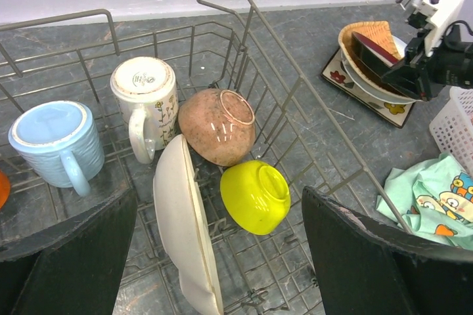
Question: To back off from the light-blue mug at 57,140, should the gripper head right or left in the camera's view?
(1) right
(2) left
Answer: 1

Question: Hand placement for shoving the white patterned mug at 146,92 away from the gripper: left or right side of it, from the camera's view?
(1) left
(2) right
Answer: 2

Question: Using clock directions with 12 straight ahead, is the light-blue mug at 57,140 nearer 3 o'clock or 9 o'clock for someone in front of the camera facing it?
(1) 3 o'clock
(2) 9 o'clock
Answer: 1

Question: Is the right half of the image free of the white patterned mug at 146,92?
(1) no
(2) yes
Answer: 2

